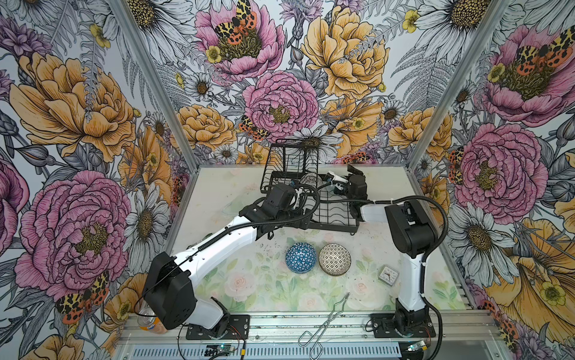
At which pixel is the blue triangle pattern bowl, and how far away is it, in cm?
(301, 257), 88.8 cm
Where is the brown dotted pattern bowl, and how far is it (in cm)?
(335, 259), 87.6 cm
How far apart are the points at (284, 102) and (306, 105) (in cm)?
10.1
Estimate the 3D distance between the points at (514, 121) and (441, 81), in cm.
33.6
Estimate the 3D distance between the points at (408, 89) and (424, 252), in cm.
70.3
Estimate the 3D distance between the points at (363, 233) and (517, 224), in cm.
48.8
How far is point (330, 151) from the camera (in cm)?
121.4
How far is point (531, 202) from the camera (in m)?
0.651
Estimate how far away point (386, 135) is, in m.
1.139
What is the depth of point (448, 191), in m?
0.990
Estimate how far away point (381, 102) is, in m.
1.002
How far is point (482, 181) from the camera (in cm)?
81.4
